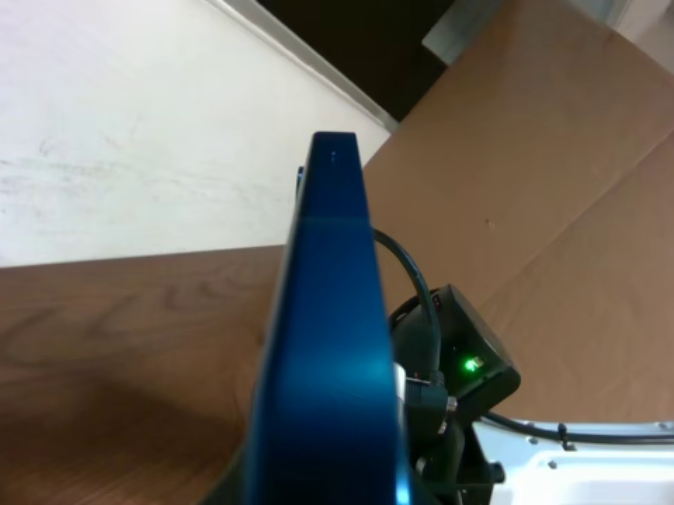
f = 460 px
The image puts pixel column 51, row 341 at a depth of 45.9 centimeters.
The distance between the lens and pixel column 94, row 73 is 39.4 centimeters.
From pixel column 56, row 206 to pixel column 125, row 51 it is 18.7 centimeters.
